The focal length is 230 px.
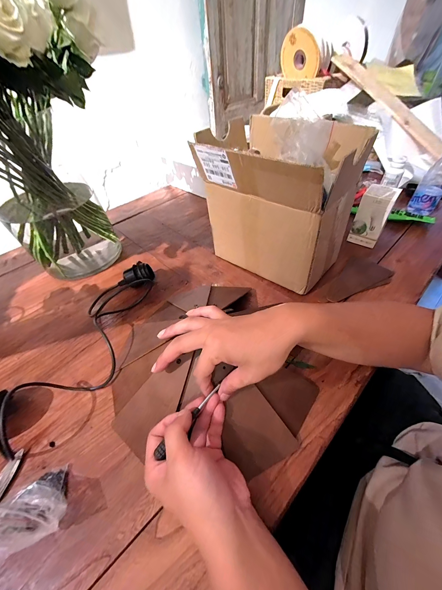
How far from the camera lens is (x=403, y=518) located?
0.276m

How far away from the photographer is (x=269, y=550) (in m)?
0.189

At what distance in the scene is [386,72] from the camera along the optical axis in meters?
0.830

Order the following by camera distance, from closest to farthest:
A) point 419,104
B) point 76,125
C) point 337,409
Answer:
1. point 337,409
2. point 419,104
3. point 76,125

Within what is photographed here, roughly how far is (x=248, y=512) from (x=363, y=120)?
1.103m

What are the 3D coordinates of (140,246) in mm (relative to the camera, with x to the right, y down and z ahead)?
(-218, -129, 677)

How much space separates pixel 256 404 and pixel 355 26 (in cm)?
126.2

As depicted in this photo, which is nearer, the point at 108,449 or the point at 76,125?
the point at 108,449

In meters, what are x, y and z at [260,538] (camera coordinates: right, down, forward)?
(0.037, 0.225, 0.192)

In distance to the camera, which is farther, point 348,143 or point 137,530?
point 348,143

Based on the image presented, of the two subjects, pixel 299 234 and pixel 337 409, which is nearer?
pixel 337 409

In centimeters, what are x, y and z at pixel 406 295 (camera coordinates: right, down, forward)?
(38.6, 0.4, 44.8)

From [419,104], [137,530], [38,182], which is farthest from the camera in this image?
[419,104]

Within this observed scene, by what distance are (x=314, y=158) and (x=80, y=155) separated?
1.120m

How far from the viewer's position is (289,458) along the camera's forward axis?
11.03 inches

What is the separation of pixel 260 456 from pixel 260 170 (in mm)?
403

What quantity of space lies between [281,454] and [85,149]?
134.2 centimetres

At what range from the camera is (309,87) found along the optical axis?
85.0cm

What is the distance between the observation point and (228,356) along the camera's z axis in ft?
0.802

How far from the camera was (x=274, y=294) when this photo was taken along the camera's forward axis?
0.494 meters

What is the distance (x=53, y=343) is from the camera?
0.468 metres

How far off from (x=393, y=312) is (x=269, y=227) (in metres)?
0.246

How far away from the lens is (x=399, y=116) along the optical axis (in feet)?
2.496
